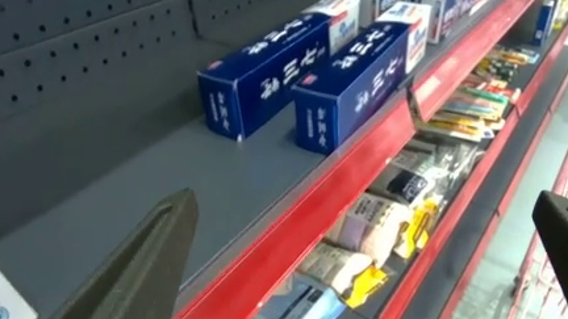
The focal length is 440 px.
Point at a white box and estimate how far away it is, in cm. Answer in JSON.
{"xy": [408, 12], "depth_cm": 44.8}
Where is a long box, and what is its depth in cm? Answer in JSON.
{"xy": [343, 91], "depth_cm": 32.2}
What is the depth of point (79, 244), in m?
0.291
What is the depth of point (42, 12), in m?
0.429
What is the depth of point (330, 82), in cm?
33.2
